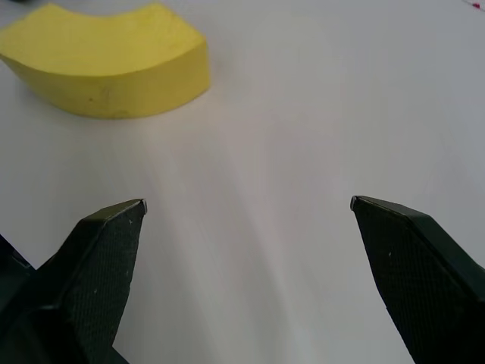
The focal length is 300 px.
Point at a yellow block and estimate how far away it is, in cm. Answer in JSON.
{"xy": [106, 68], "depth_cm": 17.0}
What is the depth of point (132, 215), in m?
0.089
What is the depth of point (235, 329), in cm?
14.8
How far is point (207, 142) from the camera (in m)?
0.194
